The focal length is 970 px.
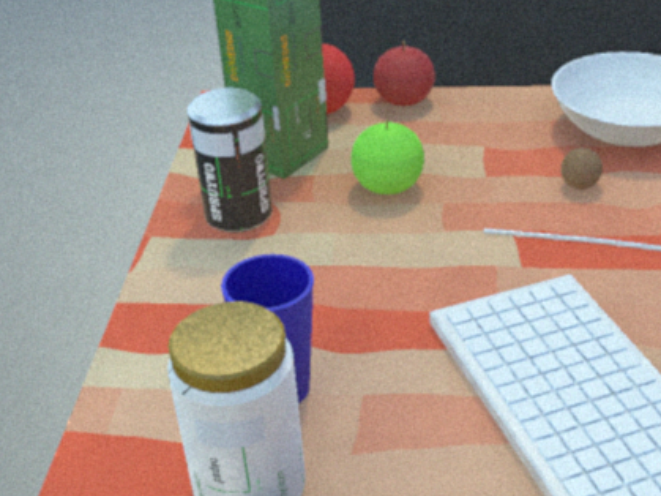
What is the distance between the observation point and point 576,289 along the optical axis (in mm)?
802

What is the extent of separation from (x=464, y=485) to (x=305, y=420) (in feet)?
0.425

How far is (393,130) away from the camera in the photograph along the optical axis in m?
0.930

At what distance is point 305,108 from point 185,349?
0.452 meters

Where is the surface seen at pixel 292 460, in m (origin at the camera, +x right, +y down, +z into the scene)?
(-0.025, 0.137, 0.627)

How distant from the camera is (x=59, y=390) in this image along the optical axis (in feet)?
6.077

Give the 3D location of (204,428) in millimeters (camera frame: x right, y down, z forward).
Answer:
(-76, 109, 586)

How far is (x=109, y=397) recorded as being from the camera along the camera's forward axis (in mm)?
751

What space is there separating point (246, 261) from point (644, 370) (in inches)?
12.02

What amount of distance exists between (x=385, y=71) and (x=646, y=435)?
1.774 ft

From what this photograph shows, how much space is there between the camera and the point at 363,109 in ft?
3.631

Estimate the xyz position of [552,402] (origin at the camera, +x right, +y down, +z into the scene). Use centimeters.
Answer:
(16.0, 11.1, 69.6)

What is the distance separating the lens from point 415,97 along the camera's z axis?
1.079 meters

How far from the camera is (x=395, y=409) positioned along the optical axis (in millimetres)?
722

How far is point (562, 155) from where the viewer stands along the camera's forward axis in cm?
100.2

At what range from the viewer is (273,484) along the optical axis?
621 mm
